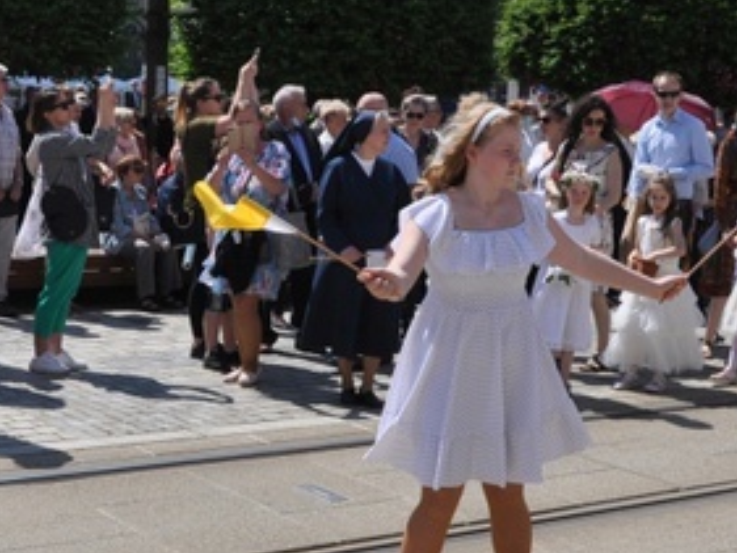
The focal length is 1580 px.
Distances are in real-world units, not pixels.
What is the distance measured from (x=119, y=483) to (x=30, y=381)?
2936 mm

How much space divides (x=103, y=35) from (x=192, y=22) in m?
2.86

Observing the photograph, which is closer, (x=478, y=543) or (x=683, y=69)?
(x=478, y=543)

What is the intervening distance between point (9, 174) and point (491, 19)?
22.9 m

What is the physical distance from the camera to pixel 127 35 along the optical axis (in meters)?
32.5

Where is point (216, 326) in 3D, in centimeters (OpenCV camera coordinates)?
(-111, 36, 1147)

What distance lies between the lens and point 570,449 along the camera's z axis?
18.6ft

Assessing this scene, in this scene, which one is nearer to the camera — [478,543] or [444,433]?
[444,433]

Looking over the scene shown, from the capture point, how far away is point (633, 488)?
8309mm

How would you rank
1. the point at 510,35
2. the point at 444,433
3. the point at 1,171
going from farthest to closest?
the point at 510,35 > the point at 1,171 > the point at 444,433

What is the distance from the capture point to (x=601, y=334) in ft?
40.6

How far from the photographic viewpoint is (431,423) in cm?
556

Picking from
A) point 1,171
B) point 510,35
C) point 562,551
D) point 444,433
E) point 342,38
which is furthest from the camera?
point 510,35

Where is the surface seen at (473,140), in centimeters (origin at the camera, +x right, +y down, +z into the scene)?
(36, -48, 554)

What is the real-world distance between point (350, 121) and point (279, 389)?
6.20ft

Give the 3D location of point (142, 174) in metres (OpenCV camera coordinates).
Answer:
(-2.02, -0.91, 14.05)

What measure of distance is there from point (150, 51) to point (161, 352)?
442 centimetres

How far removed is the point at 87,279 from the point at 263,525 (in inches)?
302

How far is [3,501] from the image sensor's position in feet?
24.3

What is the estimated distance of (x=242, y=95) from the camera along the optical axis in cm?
1025

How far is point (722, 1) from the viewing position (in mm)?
35361

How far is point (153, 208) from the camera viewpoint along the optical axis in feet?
48.3
